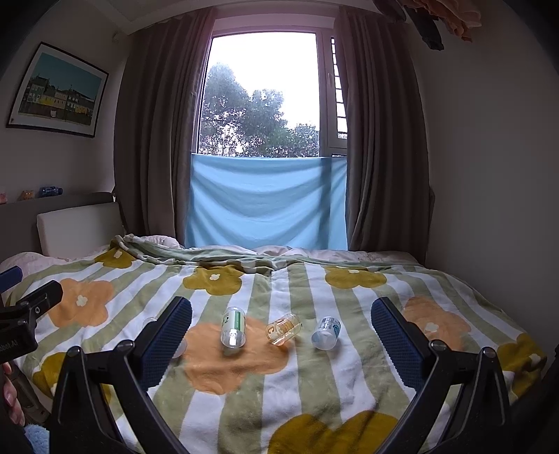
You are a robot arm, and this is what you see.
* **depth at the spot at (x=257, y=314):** 60.9 centimetres.
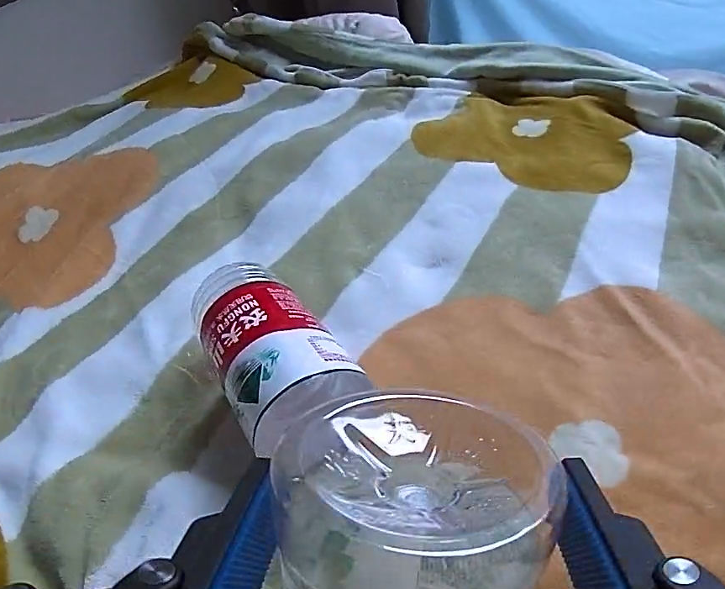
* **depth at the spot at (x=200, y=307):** 28.2 centimetres.
